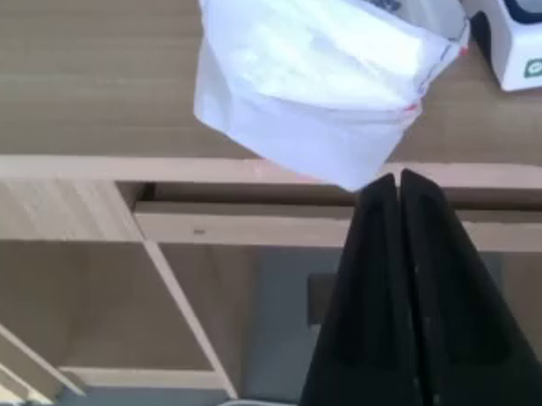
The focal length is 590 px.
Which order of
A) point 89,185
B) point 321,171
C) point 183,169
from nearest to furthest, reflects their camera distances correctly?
point 321,171
point 183,169
point 89,185

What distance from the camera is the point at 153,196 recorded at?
58.0 cm

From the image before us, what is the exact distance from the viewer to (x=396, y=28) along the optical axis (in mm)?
347

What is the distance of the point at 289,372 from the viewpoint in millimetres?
1081

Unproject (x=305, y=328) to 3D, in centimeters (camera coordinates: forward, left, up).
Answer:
(113.5, -6.5, -24.4)

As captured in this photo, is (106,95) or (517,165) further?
(106,95)

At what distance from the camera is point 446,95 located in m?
0.475

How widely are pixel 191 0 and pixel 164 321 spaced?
0.620 meters

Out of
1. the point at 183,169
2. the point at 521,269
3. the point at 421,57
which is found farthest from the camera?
the point at 521,269

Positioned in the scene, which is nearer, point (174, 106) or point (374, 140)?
point (374, 140)

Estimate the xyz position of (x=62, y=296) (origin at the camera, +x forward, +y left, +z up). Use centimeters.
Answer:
(102.0, 34.6, -15.7)

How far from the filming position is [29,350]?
92.3 centimetres

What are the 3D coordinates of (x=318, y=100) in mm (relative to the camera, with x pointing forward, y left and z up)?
(370, -29, 64)

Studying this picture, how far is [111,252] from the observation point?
1.135 m

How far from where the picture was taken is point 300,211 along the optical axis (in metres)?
0.550

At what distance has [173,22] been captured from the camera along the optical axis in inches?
22.19

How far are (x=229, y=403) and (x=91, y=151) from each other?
27.97 inches

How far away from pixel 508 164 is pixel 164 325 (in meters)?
0.752

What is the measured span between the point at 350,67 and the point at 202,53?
0.102m

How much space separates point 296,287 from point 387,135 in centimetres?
82.2

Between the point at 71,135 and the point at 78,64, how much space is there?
3.35 inches

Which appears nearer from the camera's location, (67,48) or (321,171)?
(321,171)

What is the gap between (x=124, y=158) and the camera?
466 mm
